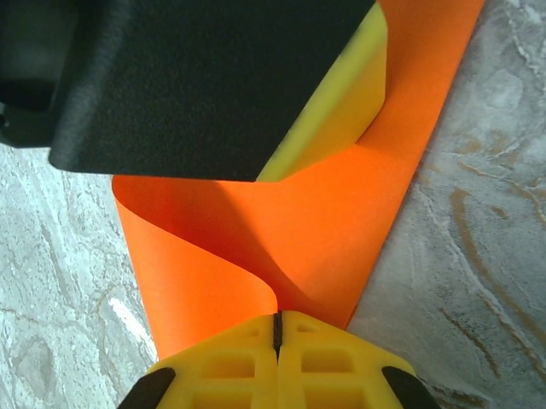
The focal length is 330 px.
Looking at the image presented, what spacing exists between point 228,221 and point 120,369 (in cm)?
8.3

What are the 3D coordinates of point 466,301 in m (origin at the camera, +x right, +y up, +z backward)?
(0.046, -0.023, -0.079)

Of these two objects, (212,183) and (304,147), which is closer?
(304,147)

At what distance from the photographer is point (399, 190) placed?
8.6 centimetres

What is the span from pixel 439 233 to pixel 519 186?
2.0cm

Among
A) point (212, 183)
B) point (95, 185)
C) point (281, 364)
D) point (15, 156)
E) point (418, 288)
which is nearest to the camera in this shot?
point (281, 364)

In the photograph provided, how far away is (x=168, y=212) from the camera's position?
12.1 cm

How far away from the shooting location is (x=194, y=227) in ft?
0.384

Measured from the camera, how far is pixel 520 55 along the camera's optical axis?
2.98 inches

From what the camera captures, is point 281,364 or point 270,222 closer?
point 281,364

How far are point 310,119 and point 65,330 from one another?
16.0cm

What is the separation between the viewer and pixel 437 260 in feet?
0.272

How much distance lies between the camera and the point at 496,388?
0.250 feet

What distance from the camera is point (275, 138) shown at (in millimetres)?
61

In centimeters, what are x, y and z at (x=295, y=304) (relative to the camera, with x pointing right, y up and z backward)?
(0.6, -2.9, -9.8)

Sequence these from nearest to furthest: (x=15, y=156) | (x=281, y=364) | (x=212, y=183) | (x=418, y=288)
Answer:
(x=281, y=364) → (x=418, y=288) → (x=212, y=183) → (x=15, y=156)

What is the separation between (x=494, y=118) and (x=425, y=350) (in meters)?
0.059

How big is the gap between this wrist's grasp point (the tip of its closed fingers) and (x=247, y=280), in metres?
0.018

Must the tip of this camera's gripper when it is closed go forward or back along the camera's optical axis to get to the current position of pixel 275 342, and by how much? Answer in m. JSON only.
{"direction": "back", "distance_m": 0.020}

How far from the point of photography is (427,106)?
0.270ft

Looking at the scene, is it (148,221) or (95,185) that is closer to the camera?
(148,221)

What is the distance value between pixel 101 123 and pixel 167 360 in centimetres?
4.7

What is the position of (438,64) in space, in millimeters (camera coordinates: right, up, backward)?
(40, 35, -81)

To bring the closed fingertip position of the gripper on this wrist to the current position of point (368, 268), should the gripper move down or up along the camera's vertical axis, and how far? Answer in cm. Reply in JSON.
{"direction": "up", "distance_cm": 1.8}

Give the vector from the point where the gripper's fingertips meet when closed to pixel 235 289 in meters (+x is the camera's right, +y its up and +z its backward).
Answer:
(-0.013, 0.009, -0.012)

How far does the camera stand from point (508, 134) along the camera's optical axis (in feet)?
0.251

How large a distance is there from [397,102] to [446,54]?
0.051 ft
